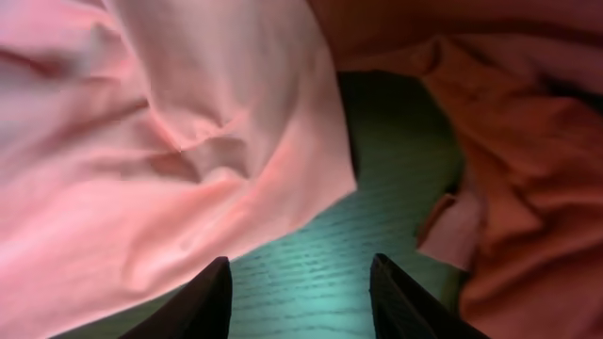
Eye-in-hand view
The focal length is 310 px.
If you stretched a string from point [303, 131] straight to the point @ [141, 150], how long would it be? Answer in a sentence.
A string stretched from point [303, 131] to the point @ [141, 150] would measure 9.4 centimetres.
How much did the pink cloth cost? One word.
Unknown
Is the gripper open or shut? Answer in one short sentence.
The gripper is open.
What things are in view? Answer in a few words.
Pink and reddish cloth, green surface, black gripper fingers
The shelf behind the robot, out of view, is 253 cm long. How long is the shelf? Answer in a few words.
253 cm
